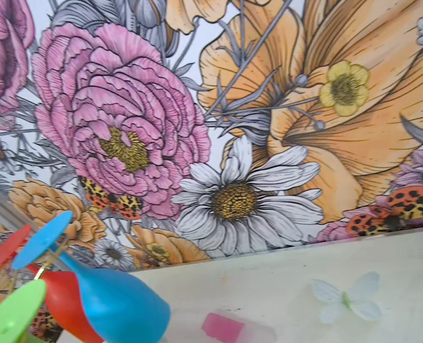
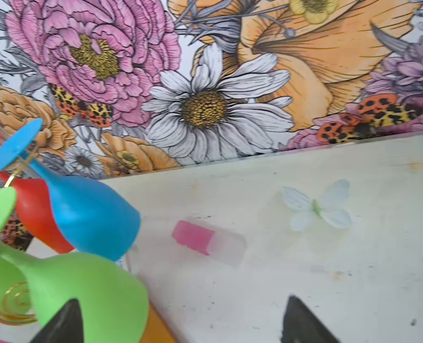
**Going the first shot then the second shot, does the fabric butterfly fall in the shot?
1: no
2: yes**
1: no

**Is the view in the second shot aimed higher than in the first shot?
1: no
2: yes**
1: no

